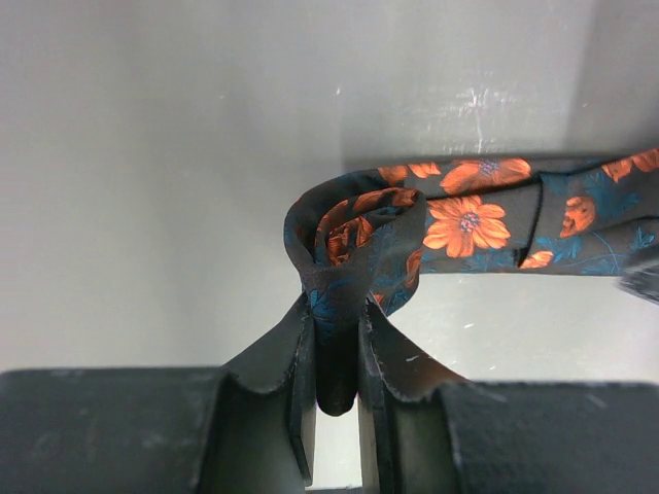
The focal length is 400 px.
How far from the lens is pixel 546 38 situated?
0.180 metres

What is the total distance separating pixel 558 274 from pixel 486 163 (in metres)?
0.079

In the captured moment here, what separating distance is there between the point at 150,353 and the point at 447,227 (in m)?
0.186

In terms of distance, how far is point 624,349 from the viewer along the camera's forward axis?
25.9 cm

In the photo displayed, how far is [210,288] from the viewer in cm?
22.4

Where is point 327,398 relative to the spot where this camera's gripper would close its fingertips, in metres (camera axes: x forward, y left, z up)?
(-0.030, 0.003, -0.026)

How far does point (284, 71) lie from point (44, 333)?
0.659ft

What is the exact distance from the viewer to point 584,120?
19.7 cm

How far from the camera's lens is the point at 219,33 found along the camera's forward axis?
0.172 m

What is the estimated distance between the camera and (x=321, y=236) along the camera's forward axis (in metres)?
0.144

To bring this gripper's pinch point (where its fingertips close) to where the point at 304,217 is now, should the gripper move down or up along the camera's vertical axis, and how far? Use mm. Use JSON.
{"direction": "up", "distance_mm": 30}

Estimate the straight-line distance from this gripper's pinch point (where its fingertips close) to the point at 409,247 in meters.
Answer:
0.033

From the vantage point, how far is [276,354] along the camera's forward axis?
0.087m

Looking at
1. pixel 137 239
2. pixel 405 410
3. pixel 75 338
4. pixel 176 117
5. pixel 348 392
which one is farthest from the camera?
pixel 75 338

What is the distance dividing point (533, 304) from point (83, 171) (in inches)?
10.08

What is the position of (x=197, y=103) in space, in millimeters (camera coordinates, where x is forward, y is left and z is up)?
(184, 63, 66)

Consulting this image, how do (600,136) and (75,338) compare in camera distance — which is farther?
(75,338)

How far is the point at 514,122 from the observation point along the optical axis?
0.640 ft

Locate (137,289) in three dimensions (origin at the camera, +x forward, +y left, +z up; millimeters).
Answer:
(221, 109, -23)

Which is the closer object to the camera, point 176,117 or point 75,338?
point 176,117

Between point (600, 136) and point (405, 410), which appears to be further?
point (600, 136)

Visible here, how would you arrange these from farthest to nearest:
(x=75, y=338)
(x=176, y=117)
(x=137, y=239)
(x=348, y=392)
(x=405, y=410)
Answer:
(x=75, y=338)
(x=137, y=239)
(x=176, y=117)
(x=348, y=392)
(x=405, y=410)

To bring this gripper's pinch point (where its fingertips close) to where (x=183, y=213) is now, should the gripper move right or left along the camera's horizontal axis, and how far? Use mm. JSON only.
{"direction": "left", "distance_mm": 78}

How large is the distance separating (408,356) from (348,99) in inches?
5.41

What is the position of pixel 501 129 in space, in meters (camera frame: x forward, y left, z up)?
(0.196, -0.082, 0.058)

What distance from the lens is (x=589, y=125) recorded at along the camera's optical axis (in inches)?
7.78
